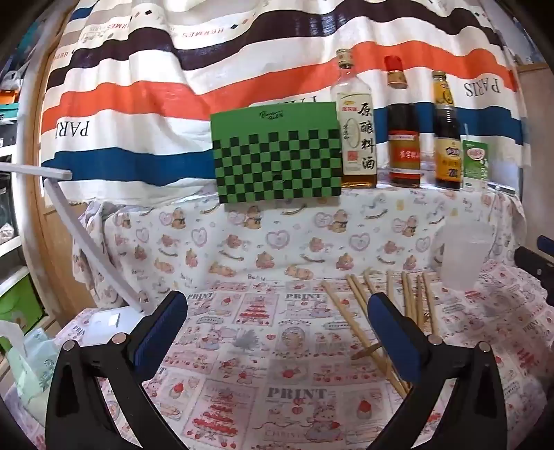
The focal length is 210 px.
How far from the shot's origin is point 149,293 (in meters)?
0.377

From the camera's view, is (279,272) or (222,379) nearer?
(222,379)

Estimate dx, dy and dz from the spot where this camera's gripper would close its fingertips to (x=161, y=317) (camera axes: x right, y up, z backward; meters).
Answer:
(-0.048, -0.002, 0.055)

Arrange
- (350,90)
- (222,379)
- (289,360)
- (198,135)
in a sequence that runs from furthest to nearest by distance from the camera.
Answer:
1. (198,135)
2. (350,90)
3. (289,360)
4. (222,379)

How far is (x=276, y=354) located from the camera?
0.659 feet

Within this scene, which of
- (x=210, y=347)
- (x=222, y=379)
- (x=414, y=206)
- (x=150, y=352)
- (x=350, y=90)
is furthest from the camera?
(x=414, y=206)

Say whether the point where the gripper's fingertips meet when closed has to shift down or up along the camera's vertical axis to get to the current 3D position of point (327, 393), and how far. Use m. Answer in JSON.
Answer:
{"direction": "down", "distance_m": 0.111}

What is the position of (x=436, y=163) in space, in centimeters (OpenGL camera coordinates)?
(31.1, 13.1, -30.9)

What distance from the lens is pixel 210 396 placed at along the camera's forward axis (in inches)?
5.79

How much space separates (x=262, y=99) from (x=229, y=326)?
0.382 m

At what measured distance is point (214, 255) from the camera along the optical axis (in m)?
0.341

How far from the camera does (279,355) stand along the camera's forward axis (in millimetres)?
199

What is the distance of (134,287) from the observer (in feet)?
1.149

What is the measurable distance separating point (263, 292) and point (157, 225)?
8.64 inches

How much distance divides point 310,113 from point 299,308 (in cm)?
26.0

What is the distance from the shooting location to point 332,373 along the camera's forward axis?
16.7 cm

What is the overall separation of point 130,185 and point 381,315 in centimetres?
38.9

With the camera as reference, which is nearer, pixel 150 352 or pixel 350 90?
pixel 150 352

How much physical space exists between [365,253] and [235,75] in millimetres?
372

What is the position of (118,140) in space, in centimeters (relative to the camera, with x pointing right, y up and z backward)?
(-28.2, 16.3, -27.9)

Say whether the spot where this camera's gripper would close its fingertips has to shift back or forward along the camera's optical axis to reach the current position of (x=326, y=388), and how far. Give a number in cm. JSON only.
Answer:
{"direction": "forward", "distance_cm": 2.1}

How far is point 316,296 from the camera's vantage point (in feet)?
0.992

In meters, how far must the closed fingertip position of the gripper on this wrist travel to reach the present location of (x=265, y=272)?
0.220

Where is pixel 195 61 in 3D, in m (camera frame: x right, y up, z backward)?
(-0.151, 0.320, -0.284)

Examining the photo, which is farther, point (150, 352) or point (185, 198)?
point (185, 198)

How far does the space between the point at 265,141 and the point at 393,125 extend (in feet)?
0.759

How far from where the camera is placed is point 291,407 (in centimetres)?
13.6
